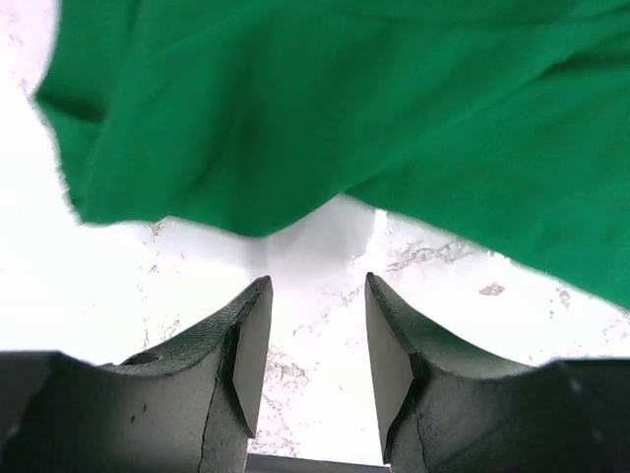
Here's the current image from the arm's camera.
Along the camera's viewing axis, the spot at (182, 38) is 11.0 centimeters out.
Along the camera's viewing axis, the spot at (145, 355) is 7.7 centimeters out.
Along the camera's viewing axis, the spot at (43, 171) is 13.7 centimeters out.
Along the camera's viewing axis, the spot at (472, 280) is 16.9 centimeters out.
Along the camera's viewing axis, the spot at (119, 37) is 11.3 centimeters out.
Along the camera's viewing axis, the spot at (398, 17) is 11.4 centimeters out.
